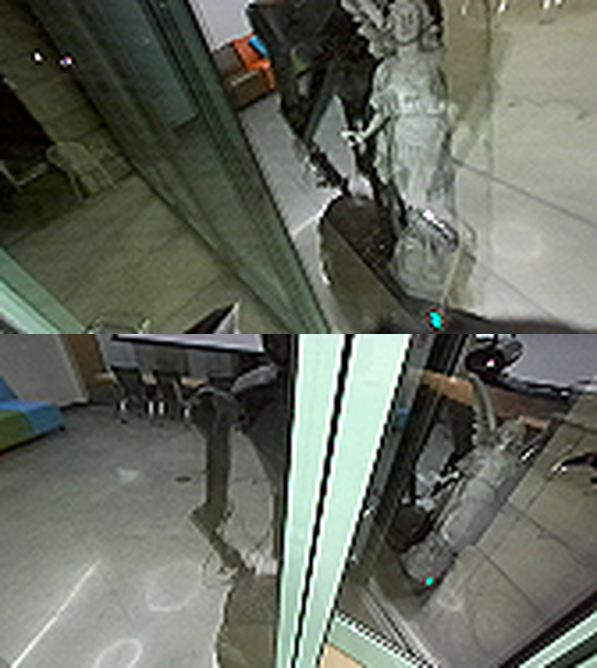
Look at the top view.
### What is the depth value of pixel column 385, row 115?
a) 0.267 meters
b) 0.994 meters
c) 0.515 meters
b) 0.994 meters

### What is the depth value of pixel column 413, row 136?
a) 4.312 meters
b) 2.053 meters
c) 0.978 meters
c) 0.978 meters

